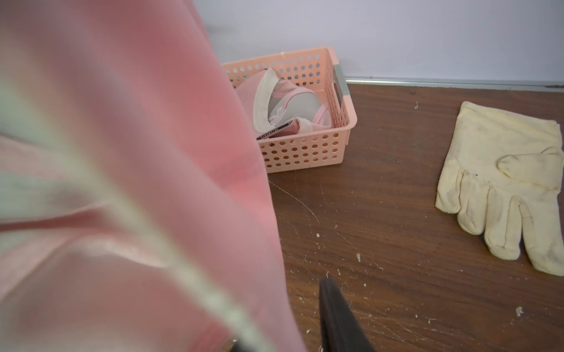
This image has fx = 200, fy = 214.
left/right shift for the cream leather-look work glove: right by 29.3 centimetres
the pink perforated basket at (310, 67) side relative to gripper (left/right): right
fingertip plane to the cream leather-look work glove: 18.7 centimetres
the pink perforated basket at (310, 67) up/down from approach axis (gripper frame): up by 9.4 centimetres
